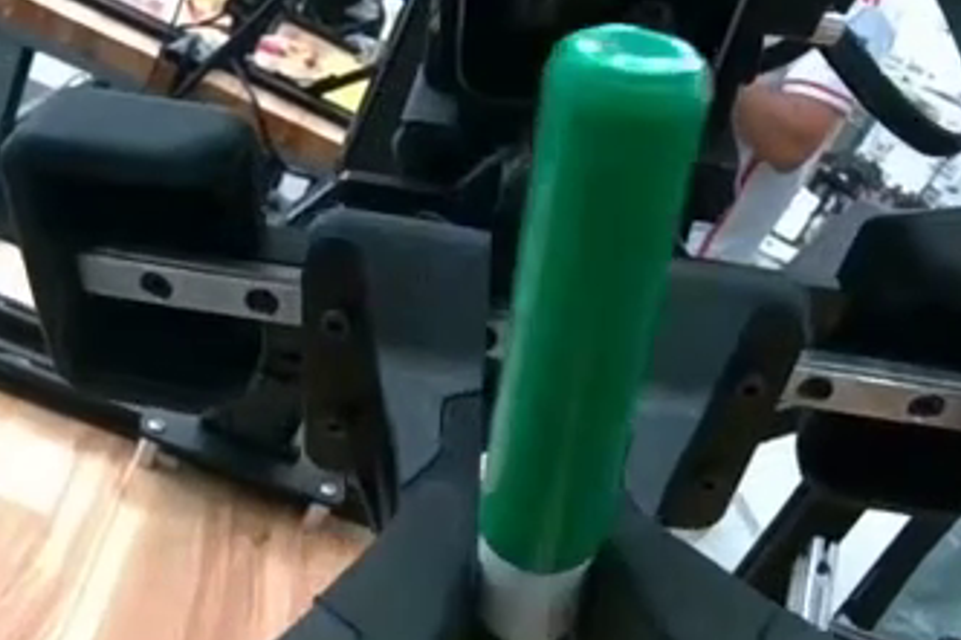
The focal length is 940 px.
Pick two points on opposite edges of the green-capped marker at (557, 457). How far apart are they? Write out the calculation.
Physical size ≈ 1.2 cm
Endpoints: (489, 445), (622, 470)
Size in the image = √((622 - 489)² + (470 - 445)²) = 135 px
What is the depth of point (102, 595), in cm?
44.4
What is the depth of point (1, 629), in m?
0.401
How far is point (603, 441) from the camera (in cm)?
7.9
